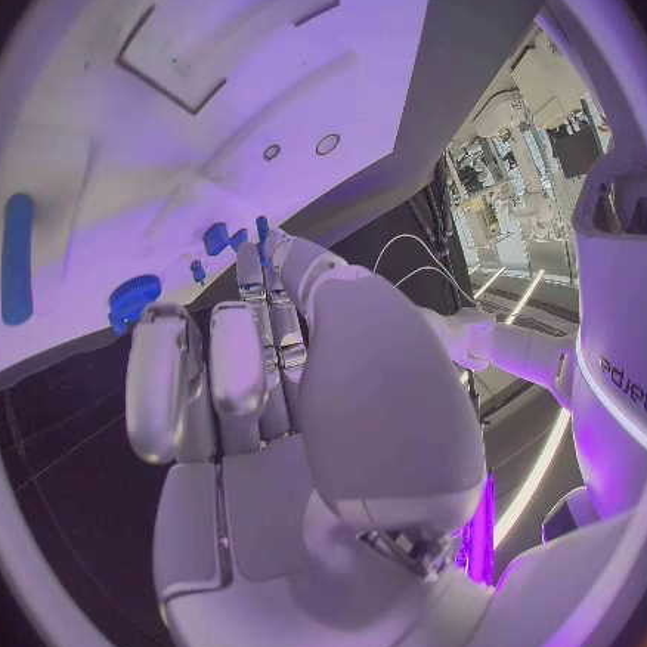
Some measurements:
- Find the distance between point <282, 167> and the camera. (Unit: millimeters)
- approximately 144 millimeters
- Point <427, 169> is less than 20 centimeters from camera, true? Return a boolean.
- false
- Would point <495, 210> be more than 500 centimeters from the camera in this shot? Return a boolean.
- false
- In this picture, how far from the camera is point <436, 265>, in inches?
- approximately 24.3 inches
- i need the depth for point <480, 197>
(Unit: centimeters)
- approximately 219.1 centimeters
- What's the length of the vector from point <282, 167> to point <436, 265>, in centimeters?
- approximately 64.0 centimeters
